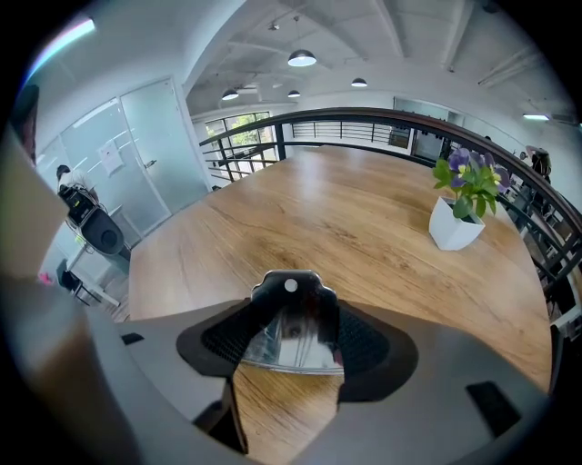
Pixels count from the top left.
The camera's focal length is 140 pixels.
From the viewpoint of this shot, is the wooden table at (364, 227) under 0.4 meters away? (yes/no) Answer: yes
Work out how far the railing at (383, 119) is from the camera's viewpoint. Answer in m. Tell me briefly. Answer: The railing at (383, 119) is at a depth of 0.525 meters.
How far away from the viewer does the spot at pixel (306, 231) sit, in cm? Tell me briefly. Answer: From where the picture was taken, the spot at pixel (306, 231) is about 22.5 centimeters away.
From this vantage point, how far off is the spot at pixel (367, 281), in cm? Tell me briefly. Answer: The z-distance from the camera to the spot at pixel (367, 281) is 15.0 centimeters.
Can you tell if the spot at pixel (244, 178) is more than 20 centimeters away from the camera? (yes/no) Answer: yes
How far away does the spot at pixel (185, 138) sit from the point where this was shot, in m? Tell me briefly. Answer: The z-distance from the camera to the spot at pixel (185, 138) is 1.803 meters.
